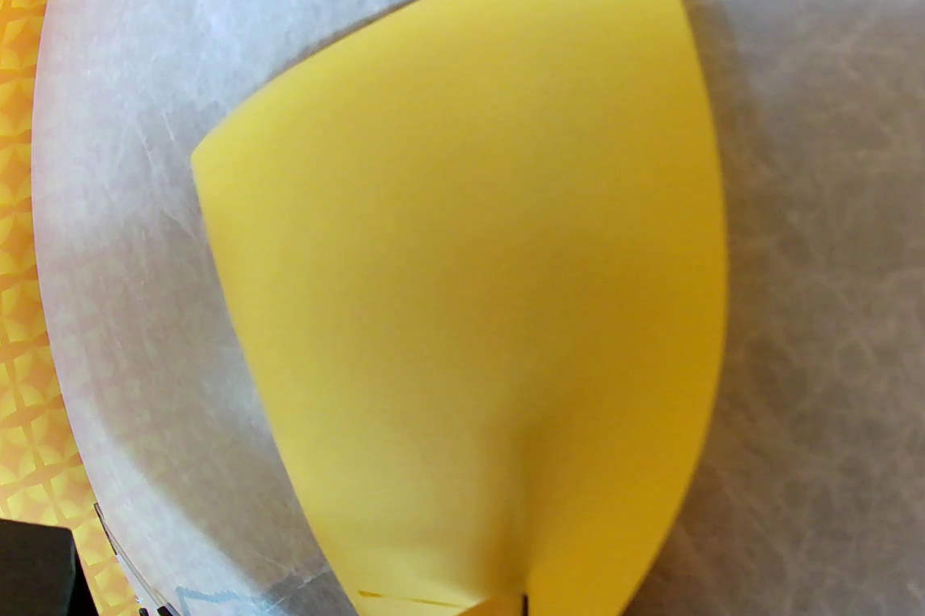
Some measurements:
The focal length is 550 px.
If I'm the end effector, what's the offset to the paper at (465,218) from my fingertips? Report lengths in m. Positive means right and up and forward. -> [-0.010, 0.064, 0.016]
